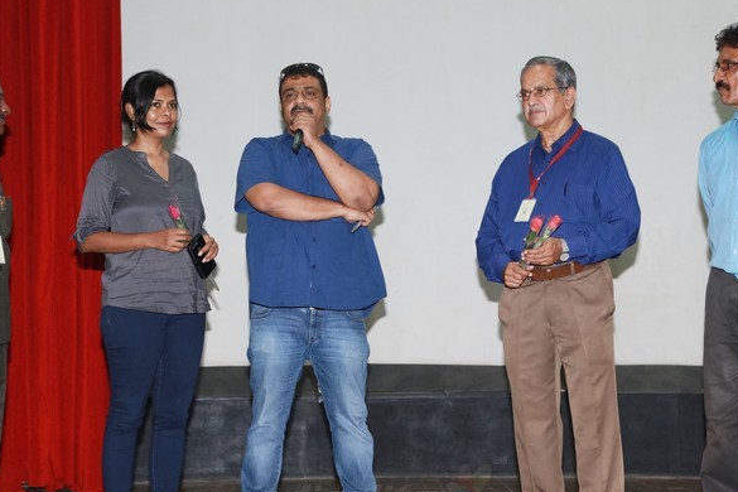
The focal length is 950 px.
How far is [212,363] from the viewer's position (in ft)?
17.2

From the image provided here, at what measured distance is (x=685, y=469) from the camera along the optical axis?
5.01 m

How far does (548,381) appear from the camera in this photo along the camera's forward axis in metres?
3.38

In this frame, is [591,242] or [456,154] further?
[456,154]

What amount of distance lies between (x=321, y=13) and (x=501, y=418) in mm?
2446

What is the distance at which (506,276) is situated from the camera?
3.35 metres

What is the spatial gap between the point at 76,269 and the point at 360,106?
5.83 ft

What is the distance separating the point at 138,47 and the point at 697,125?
3173 mm

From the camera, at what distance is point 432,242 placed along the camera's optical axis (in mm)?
5339

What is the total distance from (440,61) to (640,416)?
2.24m

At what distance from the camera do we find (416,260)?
5328 millimetres

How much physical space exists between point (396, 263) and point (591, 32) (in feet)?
5.62

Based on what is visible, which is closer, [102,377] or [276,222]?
[276,222]

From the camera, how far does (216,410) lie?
496 cm

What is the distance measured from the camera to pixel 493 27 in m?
5.39

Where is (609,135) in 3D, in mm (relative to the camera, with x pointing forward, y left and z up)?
(5397, -1367, 626)

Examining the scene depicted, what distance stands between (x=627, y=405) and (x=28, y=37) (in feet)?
12.0

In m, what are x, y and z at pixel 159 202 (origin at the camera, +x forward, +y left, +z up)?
(3.46, 0.76, 0.16)

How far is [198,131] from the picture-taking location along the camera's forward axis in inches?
209

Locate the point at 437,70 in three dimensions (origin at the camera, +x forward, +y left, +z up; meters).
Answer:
(5.37, -0.38, 0.99)

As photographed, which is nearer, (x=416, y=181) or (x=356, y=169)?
(x=356, y=169)
